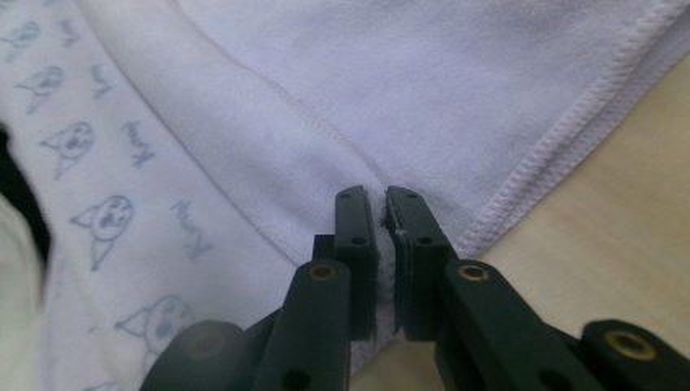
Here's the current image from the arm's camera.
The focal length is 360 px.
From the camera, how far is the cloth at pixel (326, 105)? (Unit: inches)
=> 6 inches
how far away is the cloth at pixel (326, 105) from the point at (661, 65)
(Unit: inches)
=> 5 inches
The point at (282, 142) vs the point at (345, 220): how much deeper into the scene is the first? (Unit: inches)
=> 2 inches
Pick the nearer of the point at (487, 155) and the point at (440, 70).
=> The point at (487, 155)
